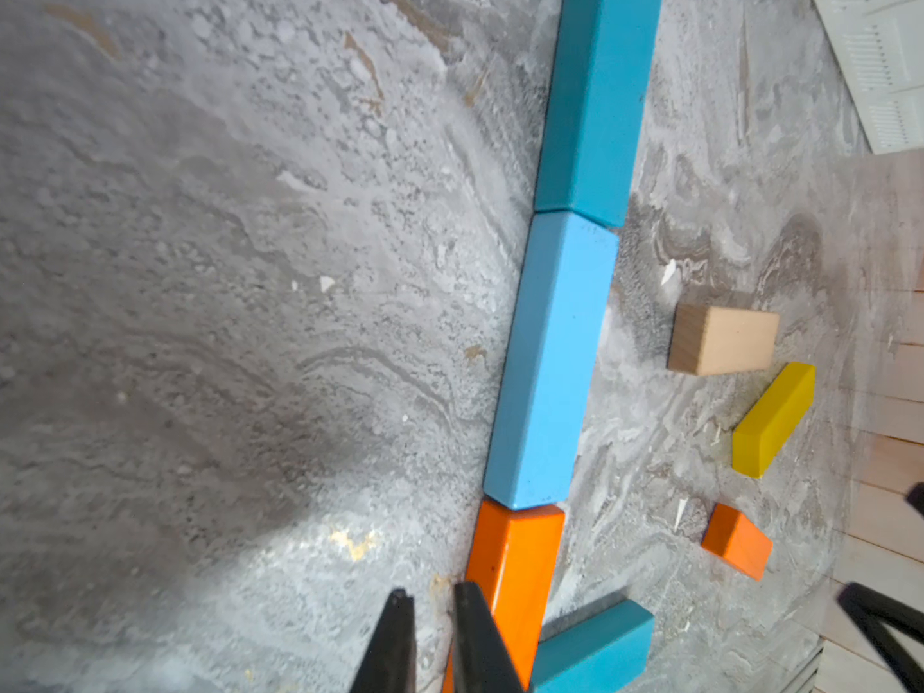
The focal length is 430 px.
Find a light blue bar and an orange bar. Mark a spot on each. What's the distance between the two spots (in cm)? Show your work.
Light blue bar: at (571, 247), depth ≈ 12.8 cm
Orange bar: at (734, 539), depth ≈ 26.1 cm
Offset in the image plane ≈ 19.5 cm
Depth offset = 26.1 − 12.8 = 13.3 cm
Distance = √(offset in the image plane² + depth offset²) = √(19.5² + 13.3²) = 23.6 cm
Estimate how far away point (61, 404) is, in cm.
7.7
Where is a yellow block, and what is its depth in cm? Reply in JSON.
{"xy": [760, 437], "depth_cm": 25.7}
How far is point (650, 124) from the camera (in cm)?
16.4
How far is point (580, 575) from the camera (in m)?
0.19
